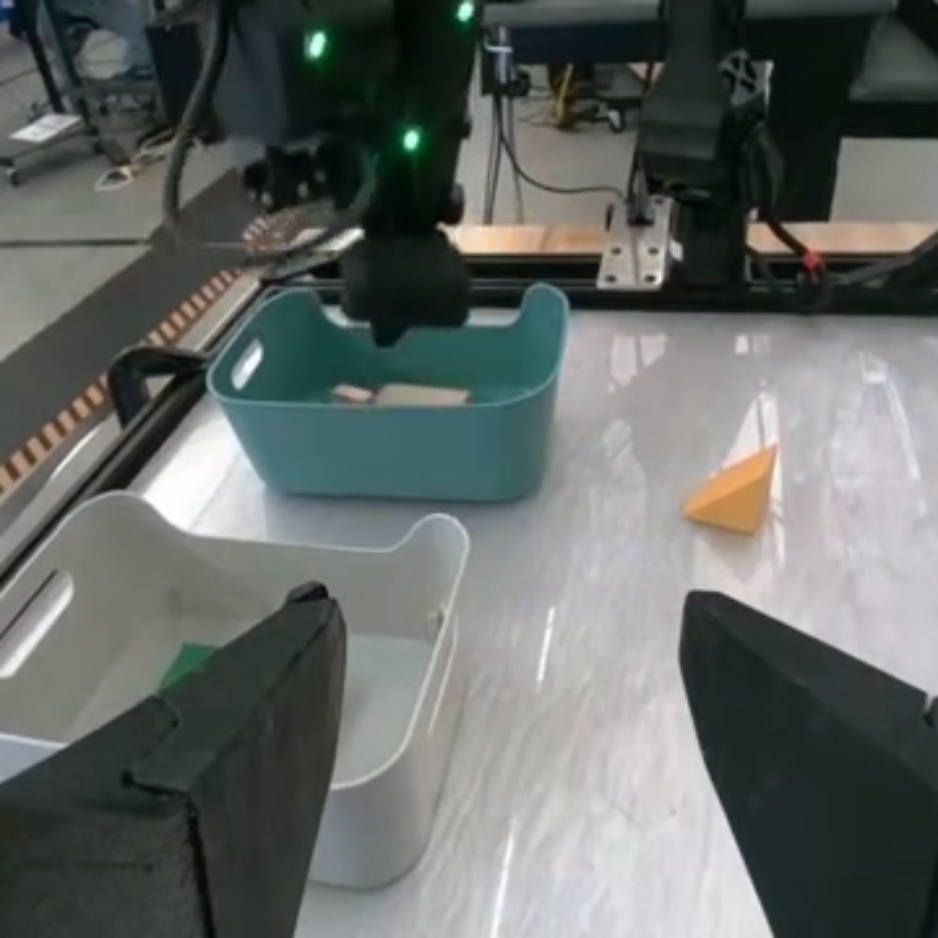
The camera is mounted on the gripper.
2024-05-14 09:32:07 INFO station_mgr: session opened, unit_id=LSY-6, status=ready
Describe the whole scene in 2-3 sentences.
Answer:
Two dark gripper fingers frame a glossy grey-white work surface, with a white bin at the left holding something green and a teal bin behind it holding pale pieces. An orange-yellow angular block sits on the open table to the right. A black robot arm with green lights hangs over the teal bin, and the background is a cluttered workspace with cables and equipment.
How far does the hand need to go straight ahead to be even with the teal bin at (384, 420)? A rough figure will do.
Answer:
36 cm
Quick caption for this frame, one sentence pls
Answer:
A wrist-camera view shows dark gripper fingers over a shiny light tabletop with two plastic bins, a few blocks and another robot arm behind.
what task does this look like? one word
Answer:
Sorting
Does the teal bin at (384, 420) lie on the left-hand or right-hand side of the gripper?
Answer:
Left
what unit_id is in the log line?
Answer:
LSY-6
